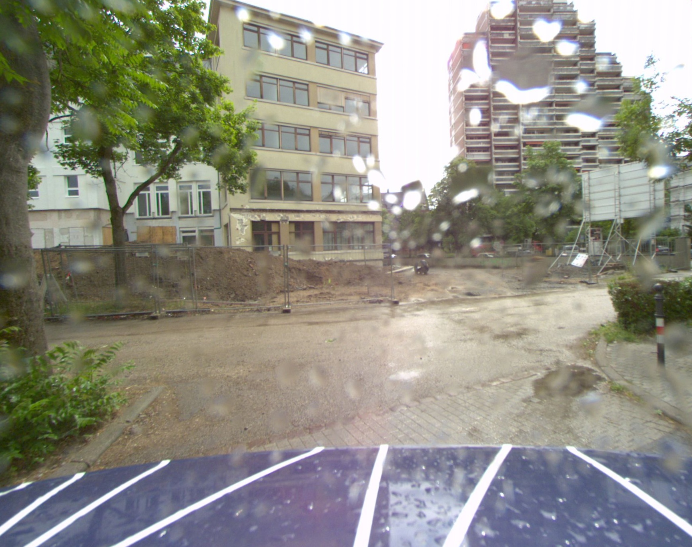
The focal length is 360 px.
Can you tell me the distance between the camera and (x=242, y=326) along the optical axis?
9.80 metres

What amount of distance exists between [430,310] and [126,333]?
7.64m

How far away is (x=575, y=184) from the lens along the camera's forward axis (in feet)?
93.4

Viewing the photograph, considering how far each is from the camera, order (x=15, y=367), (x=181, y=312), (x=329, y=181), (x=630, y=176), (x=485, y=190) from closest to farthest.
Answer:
(x=15, y=367) → (x=181, y=312) → (x=630, y=176) → (x=329, y=181) → (x=485, y=190)

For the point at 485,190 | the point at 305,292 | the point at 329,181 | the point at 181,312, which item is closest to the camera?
the point at 181,312

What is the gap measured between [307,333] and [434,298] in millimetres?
5777

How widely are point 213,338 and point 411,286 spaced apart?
1010cm

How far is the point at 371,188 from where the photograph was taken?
1382 inches

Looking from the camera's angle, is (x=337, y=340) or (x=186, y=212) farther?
(x=186, y=212)

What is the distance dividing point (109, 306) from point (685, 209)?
210ft

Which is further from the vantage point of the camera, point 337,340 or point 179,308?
point 179,308

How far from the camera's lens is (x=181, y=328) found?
979 cm

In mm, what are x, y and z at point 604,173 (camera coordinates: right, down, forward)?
(17536, -6753, 22736)

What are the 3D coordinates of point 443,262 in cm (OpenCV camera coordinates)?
(1100, -129, 3967)

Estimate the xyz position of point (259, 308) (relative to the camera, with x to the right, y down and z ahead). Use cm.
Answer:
(-277, 113, 1234)

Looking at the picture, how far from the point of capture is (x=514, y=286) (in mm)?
15492

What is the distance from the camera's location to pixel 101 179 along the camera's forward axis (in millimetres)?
11699

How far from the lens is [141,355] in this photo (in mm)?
7279

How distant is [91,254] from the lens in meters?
10.3

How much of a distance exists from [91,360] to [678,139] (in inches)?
442

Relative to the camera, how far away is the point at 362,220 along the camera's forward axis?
1300 inches

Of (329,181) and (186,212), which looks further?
(186,212)

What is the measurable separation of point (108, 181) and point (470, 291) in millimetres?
12430
